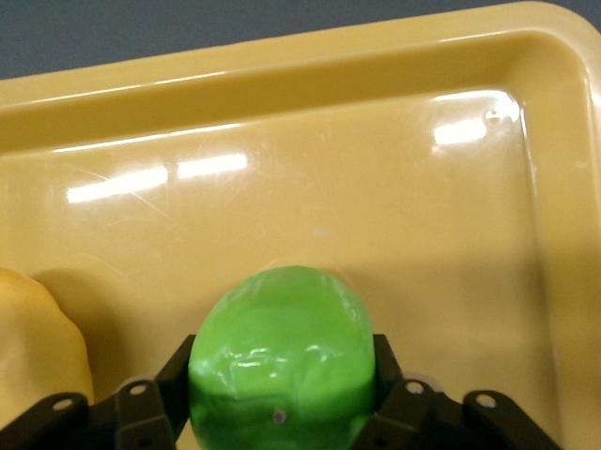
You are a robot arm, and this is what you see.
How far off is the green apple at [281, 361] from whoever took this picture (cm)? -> Approximately 11.6 cm.
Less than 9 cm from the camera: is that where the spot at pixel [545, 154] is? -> No.
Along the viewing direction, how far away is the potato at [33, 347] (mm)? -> Approximately 142 mm.
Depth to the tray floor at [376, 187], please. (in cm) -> Approximately 17.8 cm.
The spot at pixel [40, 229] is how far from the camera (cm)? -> Approximately 18.4 cm.
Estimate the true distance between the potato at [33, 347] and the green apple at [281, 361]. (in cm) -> Approximately 10.3 cm.
